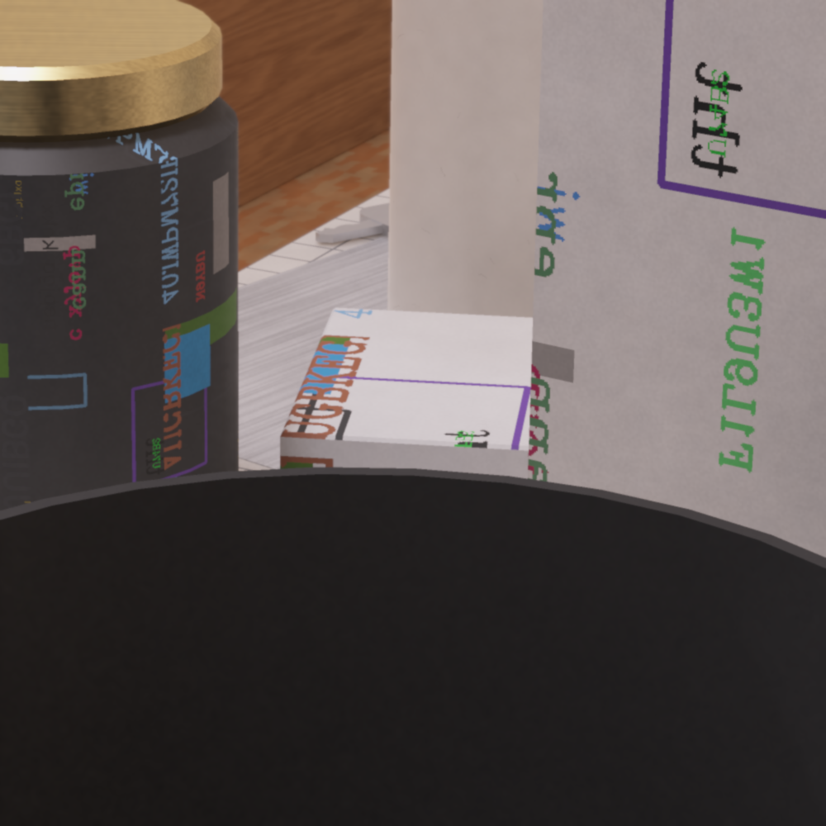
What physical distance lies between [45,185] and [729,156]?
0.135 m

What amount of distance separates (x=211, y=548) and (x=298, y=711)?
3.2 centimetres

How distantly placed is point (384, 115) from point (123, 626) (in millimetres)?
2915

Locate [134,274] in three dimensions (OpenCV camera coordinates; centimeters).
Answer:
(-5.5, -2.7, 62.3)

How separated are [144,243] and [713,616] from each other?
0.620ft

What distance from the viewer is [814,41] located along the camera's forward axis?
1.807 ft

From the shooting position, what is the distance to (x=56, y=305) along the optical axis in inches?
24.38

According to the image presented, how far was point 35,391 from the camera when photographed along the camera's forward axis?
0.625 m

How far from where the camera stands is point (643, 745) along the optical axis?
48.8 centimetres

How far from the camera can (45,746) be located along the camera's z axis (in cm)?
48.4

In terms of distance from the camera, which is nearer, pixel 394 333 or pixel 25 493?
pixel 25 493

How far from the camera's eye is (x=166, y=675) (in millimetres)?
491

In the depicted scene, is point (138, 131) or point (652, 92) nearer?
point (652, 92)

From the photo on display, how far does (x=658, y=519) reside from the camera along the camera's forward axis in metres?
0.476

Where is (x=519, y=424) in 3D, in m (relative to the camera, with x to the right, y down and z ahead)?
(0.024, 0.002, 0.698)

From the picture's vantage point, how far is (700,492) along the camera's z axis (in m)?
0.590

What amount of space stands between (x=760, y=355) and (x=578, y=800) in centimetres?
11.2

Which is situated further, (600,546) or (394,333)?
(394,333)

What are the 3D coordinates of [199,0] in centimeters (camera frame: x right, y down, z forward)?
(-20.1, -38.8, 297.1)

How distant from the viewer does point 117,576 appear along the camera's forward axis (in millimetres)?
482

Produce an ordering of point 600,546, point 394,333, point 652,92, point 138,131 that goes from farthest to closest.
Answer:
point 394,333
point 138,131
point 652,92
point 600,546

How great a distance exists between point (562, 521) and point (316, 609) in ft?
0.137

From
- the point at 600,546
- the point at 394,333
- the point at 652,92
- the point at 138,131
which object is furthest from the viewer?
the point at 394,333
